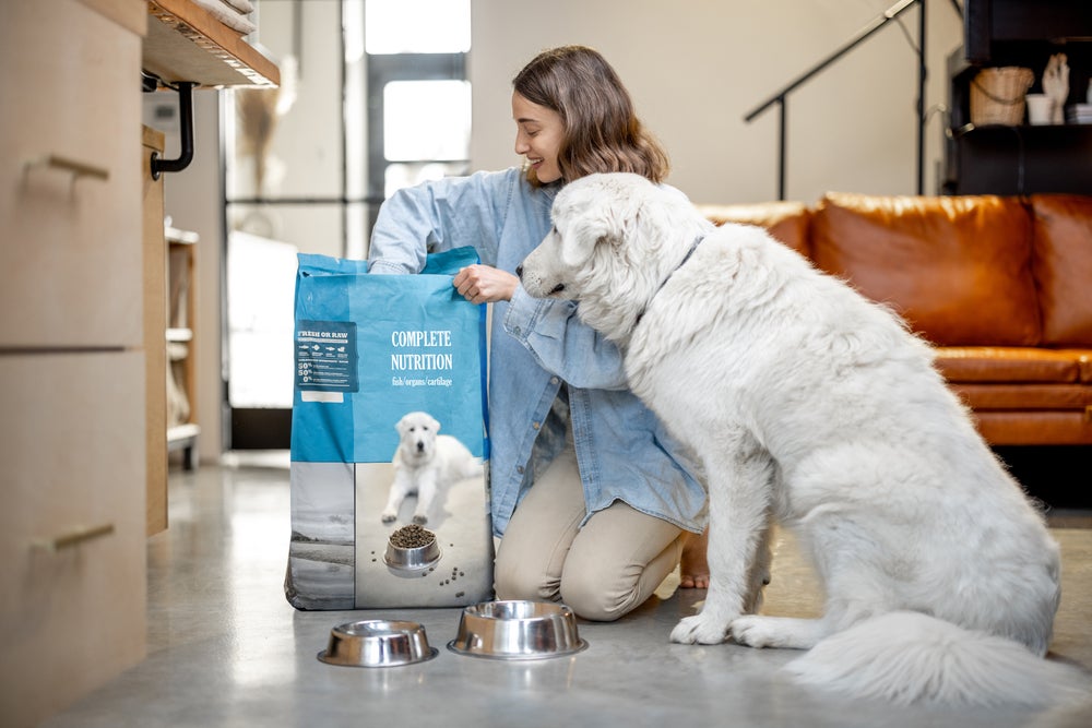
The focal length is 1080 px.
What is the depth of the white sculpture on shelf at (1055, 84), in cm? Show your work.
Endpoints: (1056, 53), (1056, 124)
True size ≈ 31.6 cm
Size in the image = 124 - 53 = 71 px
Depth = focal length * true size / size in the image = 1080 * 31.6 / 71 = 480.7 cm
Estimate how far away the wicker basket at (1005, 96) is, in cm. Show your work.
Endpoints: (969, 82), (1033, 82)
True size ≈ 28.5 cm
Size in the image = 1033 - 969 = 64 px
Depth = focal length * true size / size in the image = 1080 * 28.5 / 64 = 480.9 cm
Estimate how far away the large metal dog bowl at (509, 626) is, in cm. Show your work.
Endpoints: (448, 644), (586, 644)
True size ≈ 25.2 cm
Size in the image = 586 - 448 = 138 px
Depth = focal length * true size / size in the image = 1080 * 25.2 / 138 = 197.2 cm
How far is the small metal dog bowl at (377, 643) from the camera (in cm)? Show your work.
Endpoints: (319, 653), (437, 653)
True size ≈ 20.8 cm
Size in the image = 437 - 319 = 118 px
Depth = focal length * true size / size in the image = 1080 * 20.8 / 118 = 190.4 cm
